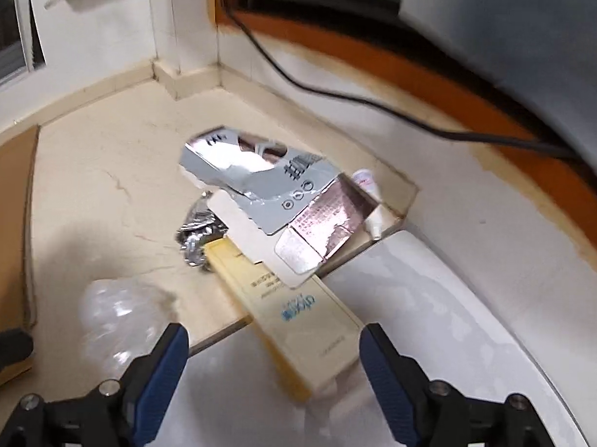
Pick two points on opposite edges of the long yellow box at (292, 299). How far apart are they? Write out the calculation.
Real size: about 5.0 cm
Endpoints: (253, 325), (321, 281)
Apparent size = sqrt((321 - 253)^2 + (325 - 281)^2) = 81 px
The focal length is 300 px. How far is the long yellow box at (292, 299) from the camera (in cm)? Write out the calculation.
Depth = focal length * real size / apparent size = 300 * 5.0 / 81 = 18.5 cm
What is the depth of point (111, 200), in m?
0.286
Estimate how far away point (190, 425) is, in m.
0.164
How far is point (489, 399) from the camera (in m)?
0.169
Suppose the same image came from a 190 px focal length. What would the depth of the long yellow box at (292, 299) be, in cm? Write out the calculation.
Depth = focal length * real size / apparent size = 190 * 5.0 / 81 = 11.7 cm
